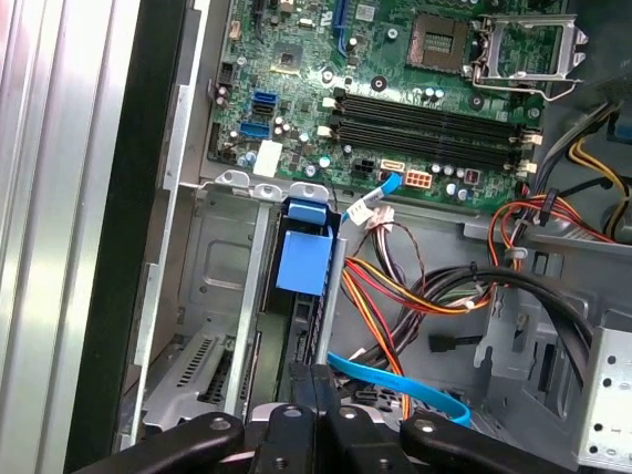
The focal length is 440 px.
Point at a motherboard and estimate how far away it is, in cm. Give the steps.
Pixel: (353, 48)
Endpoints: (227, 31), (527, 77)
Size in the image = √((527 − 227)² + (77 − 31)²) = 304 px
Real size ≈ 22.2 cm
Distance from the camera = focal length × real size ÷ size in the image = 440 × 22.2 ÷ 304 = 32.1 cm
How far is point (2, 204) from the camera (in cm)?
35.8
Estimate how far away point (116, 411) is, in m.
0.18
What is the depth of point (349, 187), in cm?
34.1
